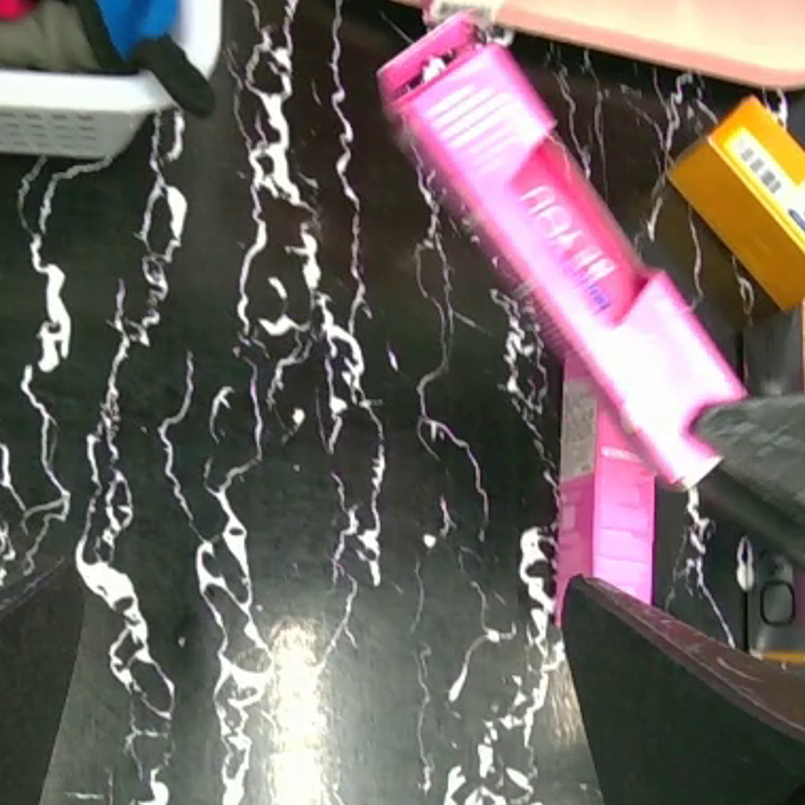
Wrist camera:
**Question:** Would getting the orange box seen at (x=746, y=177) to the white bin seen at (x=1, y=96) involve moving it closer to the camera or farther from the camera?
1: farther 2: closer
**Answer:** 2

**Question:** Estimate from the photo: is the pink box seen at (x=457, y=96) within 30 centimetres of the gripper's fingertips in a straight line?
1: Yes 2: No
**Answer:** 1

**Question:** In this image, should the gripper shift left or right to widen the gap between itself and the orange box seen at (x=746, y=177)?
1: right 2: left
**Answer:** 2

